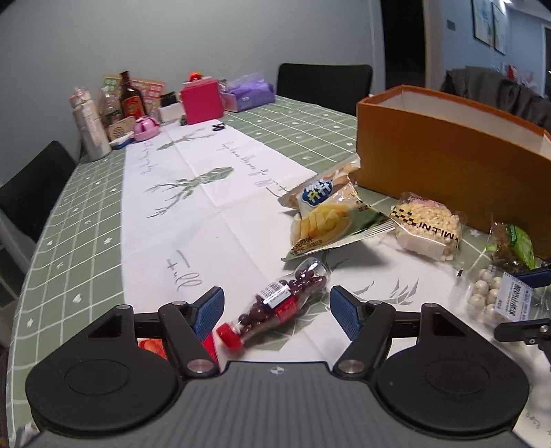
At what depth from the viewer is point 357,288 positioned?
0.212 metres

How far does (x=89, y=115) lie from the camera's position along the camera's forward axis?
1.840ft

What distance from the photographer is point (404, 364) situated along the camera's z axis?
5.5 centimetres

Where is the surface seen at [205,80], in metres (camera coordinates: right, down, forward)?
(-0.218, -0.456, 0.666)

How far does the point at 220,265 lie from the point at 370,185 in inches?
8.45

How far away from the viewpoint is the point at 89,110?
55.4 centimetres

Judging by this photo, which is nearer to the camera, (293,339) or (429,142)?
(293,339)

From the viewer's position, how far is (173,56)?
775 millimetres

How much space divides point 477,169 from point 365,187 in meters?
0.154

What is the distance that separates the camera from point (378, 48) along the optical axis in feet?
3.818

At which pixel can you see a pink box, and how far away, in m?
(201, 100), 0.680 m

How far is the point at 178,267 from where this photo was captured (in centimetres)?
25.8

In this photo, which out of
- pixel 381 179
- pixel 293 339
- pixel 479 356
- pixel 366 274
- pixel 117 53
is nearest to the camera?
pixel 479 356

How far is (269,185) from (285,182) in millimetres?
23

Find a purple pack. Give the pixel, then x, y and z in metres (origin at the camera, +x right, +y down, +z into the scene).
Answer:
(248, 91), at (-0.090, -0.439, 0.725)

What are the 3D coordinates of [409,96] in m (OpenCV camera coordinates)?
(0.243, -0.246, 0.379)

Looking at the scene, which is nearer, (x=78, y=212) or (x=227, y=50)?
(x=78, y=212)

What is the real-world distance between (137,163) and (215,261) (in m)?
0.430

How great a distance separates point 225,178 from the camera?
0.399 m
